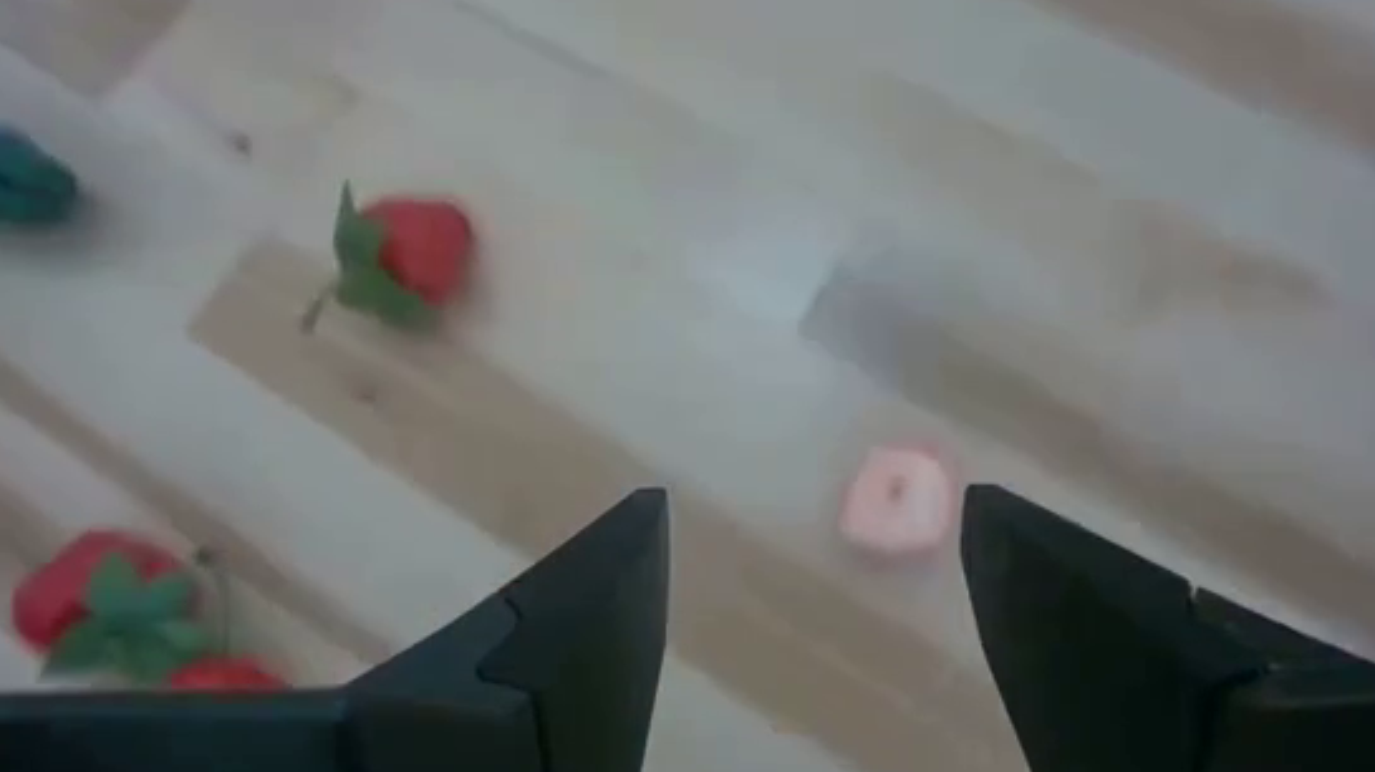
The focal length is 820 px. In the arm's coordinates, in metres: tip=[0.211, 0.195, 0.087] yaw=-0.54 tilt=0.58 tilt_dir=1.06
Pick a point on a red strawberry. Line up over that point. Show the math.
Red strawberry: at (49, 596)
Going straight down, the gripper lands at: (787, 536)
Gap right in the image: about -0.172 m
Gap up in the image: about -0.016 m
Image right, in the arm's axes = (cos(yaw), sin(yaw)) = (cos(-0.54), sin(-0.54)) = (0.858, -0.514)
Image up, in the arm's axes = (-sin(yaw), cos(yaw)) = (0.514, 0.858)
Move = gap right * image right + gap up * image up = -0.172 * (0.858, -0.514) + (-0.016) * (0.514, 0.858) = (-0.156, 0.075) m
Goal = tip + move = (0.211, 0.195) + (-0.156, 0.075) = (0.055, 0.270) m
Distance to move = sqrt((-0.156)^2 + 0.075^2) = 0.173 m
Lined up before moving (within 0.02 m)? 0.173 >= 0.02, so no
